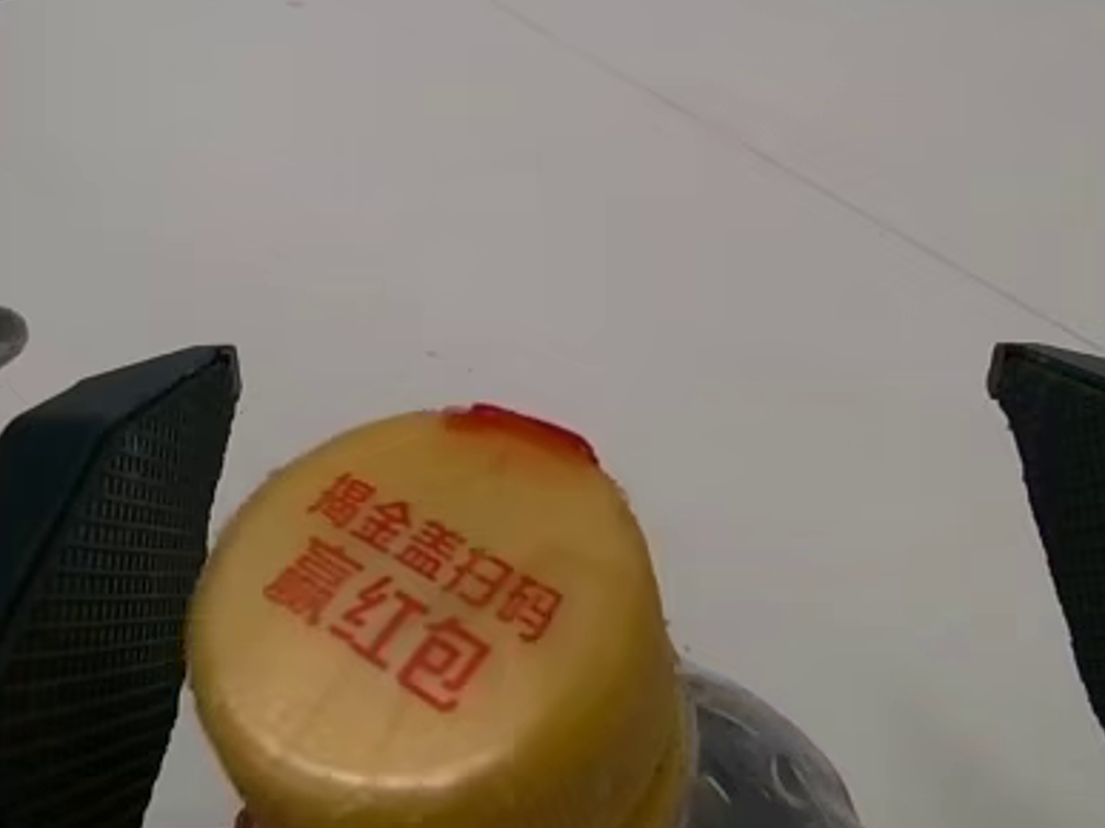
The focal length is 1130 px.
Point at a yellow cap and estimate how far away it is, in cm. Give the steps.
Location: (435, 672)
Opposite edges: (218, 750), (667, 638)
Size in pixels = √((667 - 218)² + (750 - 638)²) = 463 px
Real size ≈ 2.7 cm
Distance from the camera = focal length · real size / size in pixels = 1130 · 2.7 / 463 = 6.6 cm
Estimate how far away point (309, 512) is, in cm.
7.5
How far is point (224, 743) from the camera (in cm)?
6.5
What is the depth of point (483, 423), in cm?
8.0
